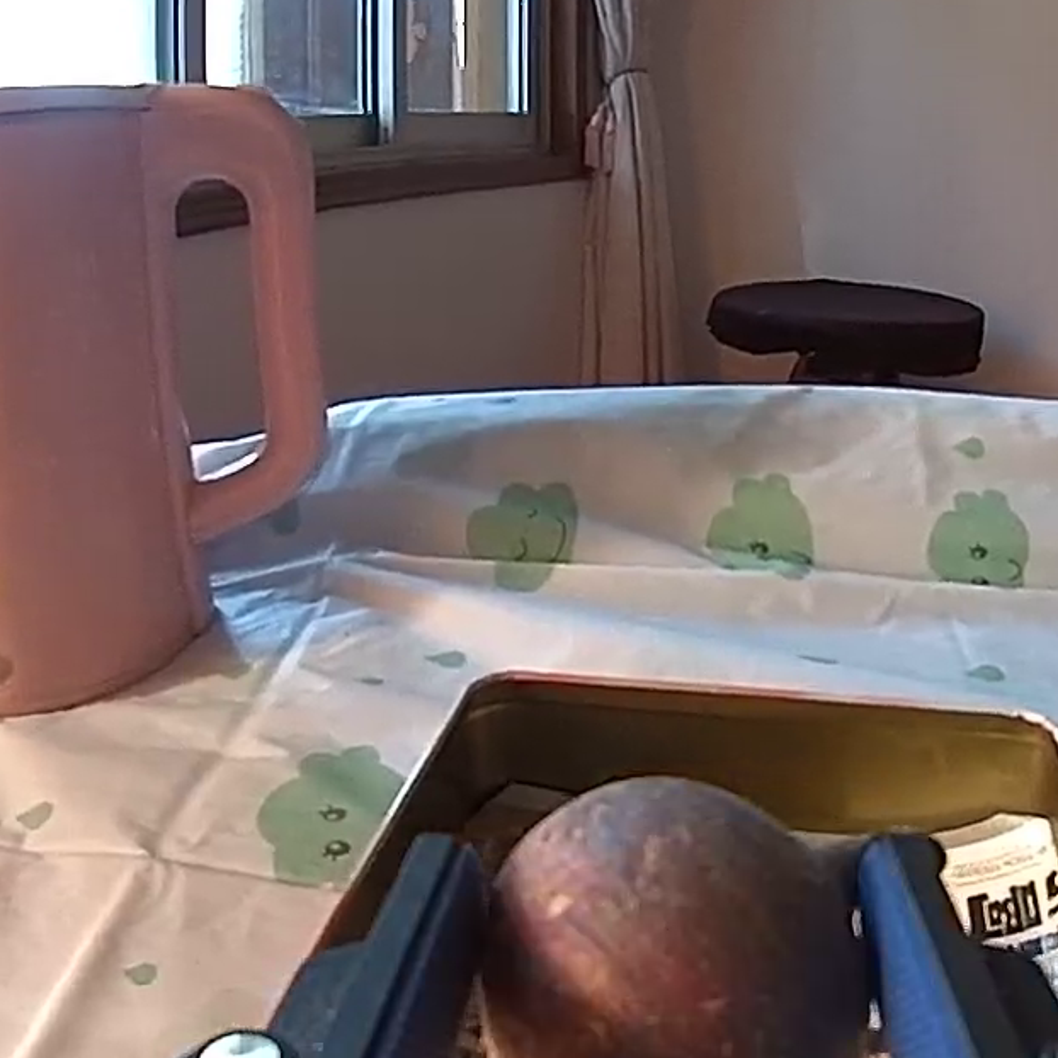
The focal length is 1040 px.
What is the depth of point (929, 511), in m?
0.429
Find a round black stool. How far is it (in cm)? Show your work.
Pixel: (844, 320)
Edge pixels: (708, 328), (983, 336)
Span in pixels = √((983 - 708)² + (336 - 328)²) = 275 px
True span ≈ 57.9 cm
Distance from the camera = focal length × true span / span in pixels = 1040 × 57.9 / 275 = 219.0 cm
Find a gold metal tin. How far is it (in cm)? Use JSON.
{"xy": [766, 711], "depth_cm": 26.0}
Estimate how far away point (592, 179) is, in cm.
229.0
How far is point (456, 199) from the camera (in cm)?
185.3
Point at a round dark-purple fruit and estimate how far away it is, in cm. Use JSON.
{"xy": [674, 973], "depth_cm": 9.9}
